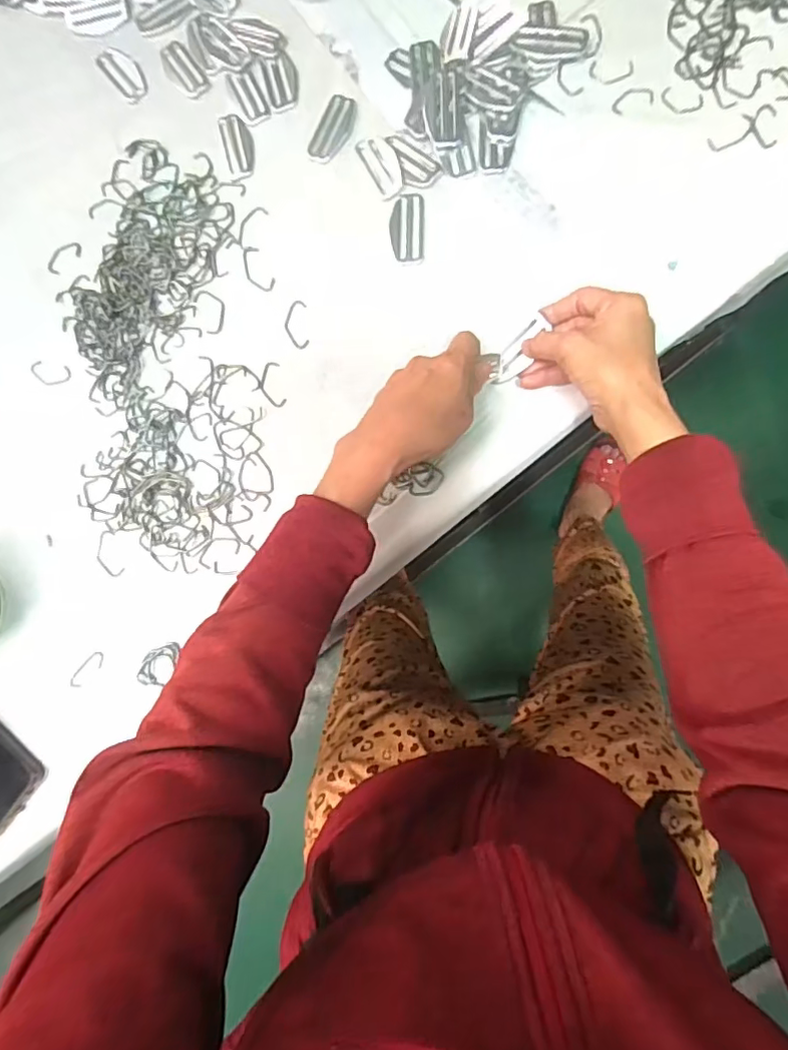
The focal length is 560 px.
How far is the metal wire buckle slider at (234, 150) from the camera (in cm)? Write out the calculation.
Edges: (230, 114), (245, 177)
Real size ~ 5.7 cm
Apparent size = sqrt((245 - 230)**2 + (177 - 114)**2) = 65 px
Depth = focal length * real size / apparent size = 560 * 5.7 / 65 = 49.1 cm
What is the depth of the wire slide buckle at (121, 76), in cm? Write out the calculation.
Edges: (104, 50), (145, 97)
Real size ~ 5.7 cm
Apparent size = sqrt((145 - 104)**2 + (97 - 50)**2) = 62 px
Depth = focal length * real size / apparent size = 560 * 5.7 / 62 = 51.5 cm
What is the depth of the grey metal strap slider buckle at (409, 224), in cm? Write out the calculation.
Edges: (406, 193), (406, 263)
Real size ~ 5.7 cm
Apparent size = 263 - 193 = 70 px
Depth = focal length * real size / apparent size = 560 * 5.7 / 70 = 45.6 cm
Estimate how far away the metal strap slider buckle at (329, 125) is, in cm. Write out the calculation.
Edges: (349, 98), (319, 162)
Real size ~ 6.0 cm
Apparent size = sqrt((349 - 319)**2 + (162 - 98)**2) = 71 px
Depth = focal length * real size / apparent size = 560 * 6.0 / 71 = 47.3 cm
